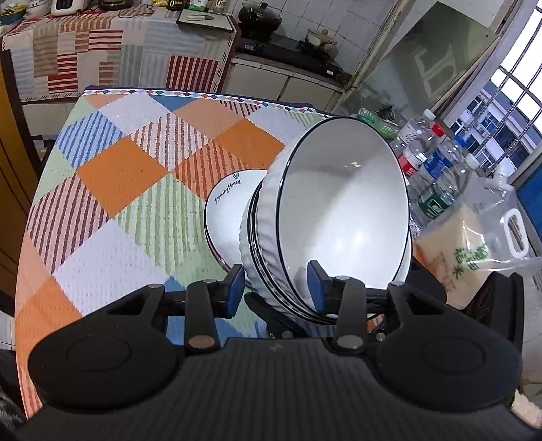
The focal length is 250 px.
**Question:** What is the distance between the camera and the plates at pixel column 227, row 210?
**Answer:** 34.8 centimetres

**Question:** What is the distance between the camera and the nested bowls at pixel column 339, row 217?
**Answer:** 20.0 centimetres

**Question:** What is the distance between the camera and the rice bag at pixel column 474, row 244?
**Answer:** 36.1 centimetres

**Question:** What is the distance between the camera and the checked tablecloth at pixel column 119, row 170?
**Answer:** 35.0 centimetres

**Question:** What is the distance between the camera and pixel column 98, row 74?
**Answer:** 91.2 centimetres

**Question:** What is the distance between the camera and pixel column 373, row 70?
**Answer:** 108.2 centimetres

